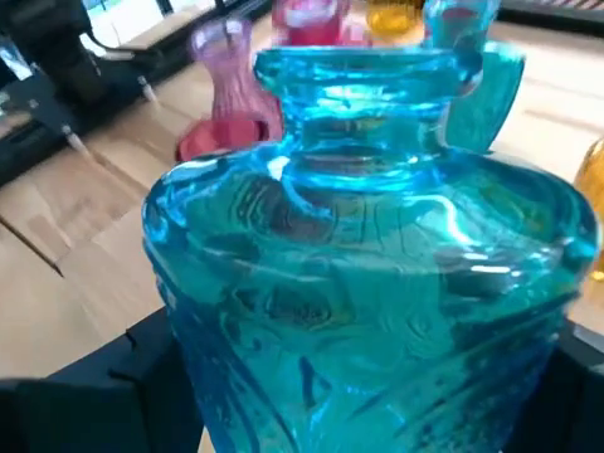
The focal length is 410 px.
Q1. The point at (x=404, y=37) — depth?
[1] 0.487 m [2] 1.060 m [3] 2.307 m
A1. 1

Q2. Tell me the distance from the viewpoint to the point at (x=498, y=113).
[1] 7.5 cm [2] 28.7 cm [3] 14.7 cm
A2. 2

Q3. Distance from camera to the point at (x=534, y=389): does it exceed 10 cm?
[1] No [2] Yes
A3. 1

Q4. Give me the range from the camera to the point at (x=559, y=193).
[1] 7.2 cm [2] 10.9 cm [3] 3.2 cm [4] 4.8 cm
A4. 1

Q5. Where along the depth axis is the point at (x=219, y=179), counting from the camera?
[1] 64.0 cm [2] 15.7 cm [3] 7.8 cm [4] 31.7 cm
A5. 3

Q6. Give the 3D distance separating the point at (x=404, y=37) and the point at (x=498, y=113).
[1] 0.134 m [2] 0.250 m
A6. 2

